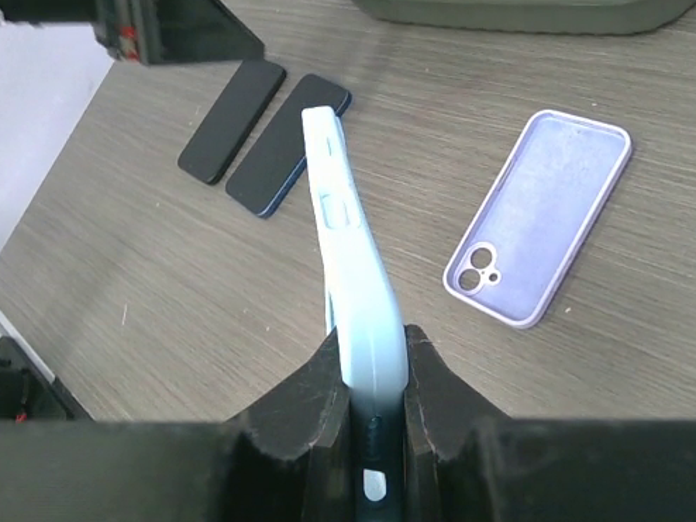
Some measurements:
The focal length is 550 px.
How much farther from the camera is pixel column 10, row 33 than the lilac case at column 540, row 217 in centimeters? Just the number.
39.3
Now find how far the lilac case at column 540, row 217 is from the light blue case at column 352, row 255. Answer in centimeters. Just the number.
28.8
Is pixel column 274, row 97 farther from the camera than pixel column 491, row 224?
Yes.
